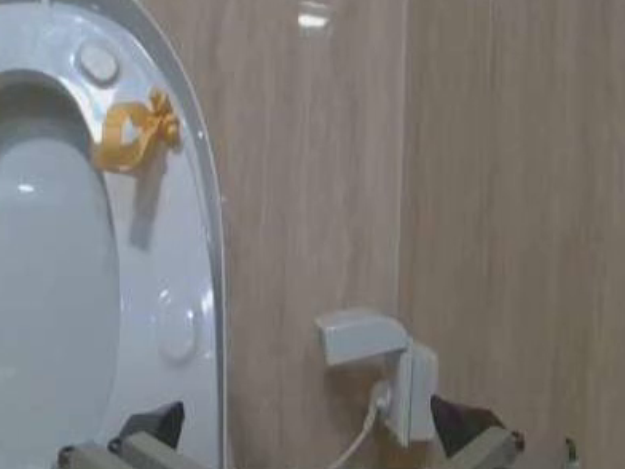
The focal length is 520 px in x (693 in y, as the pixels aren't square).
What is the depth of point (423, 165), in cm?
80.9
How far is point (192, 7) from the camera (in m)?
0.770
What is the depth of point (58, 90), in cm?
48.2
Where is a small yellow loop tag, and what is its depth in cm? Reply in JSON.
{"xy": [155, 123], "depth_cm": 44.1}
